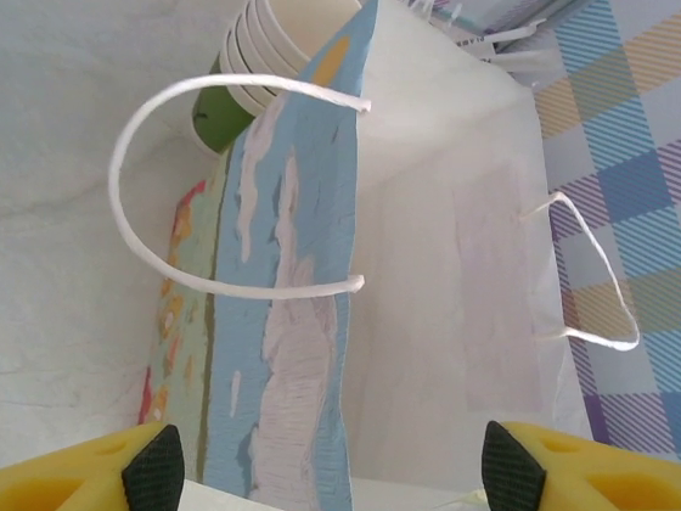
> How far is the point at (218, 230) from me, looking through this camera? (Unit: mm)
About 281 mm.
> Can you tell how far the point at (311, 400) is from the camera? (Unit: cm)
About 15.7 cm.
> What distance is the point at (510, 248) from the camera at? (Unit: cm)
About 25.5 cm.
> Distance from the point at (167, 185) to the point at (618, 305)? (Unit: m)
About 0.695 m.
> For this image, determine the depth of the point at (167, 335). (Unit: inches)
About 13.4 in.
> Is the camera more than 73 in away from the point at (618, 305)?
Nope.
